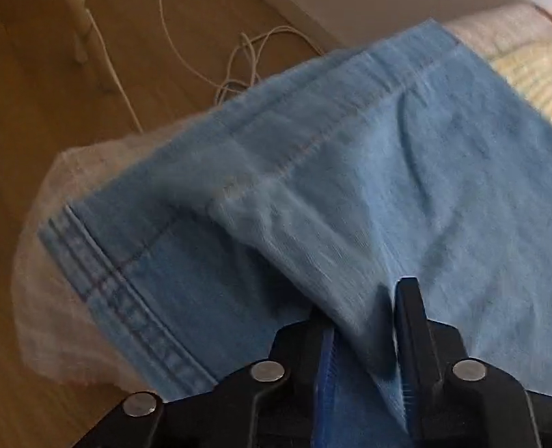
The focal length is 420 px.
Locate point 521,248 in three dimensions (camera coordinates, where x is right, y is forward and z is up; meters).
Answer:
(0.115, 0.177, -0.014)

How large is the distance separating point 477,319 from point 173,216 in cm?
12.1

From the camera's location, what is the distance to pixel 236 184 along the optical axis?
0.486 ft

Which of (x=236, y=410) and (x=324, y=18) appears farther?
(x=324, y=18)

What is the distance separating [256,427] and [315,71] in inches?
7.14

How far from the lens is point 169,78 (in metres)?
0.701

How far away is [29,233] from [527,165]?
0.264 meters

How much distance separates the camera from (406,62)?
22.7 centimetres

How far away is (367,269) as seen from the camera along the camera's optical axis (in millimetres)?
128

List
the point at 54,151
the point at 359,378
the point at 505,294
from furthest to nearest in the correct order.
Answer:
the point at 54,151, the point at 505,294, the point at 359,378

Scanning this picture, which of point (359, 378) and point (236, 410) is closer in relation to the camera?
point (236, 410)

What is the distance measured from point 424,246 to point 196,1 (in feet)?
2.822

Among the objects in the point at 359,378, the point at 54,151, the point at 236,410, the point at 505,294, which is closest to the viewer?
the point at 236,410

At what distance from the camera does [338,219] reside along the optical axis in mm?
142

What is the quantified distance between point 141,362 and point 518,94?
27.5cm

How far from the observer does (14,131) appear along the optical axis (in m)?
0.567

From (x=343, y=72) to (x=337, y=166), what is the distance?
74mm

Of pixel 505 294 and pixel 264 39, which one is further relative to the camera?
pixel 264 39

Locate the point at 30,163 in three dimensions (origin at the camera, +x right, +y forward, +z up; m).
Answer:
(-0.374, 0.551, 0.076)

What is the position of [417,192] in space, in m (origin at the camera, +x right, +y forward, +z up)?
(0.061, 0.177, 0.013)

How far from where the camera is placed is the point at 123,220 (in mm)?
139

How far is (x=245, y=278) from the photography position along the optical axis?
0.452 ft

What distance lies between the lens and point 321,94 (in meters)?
0.196
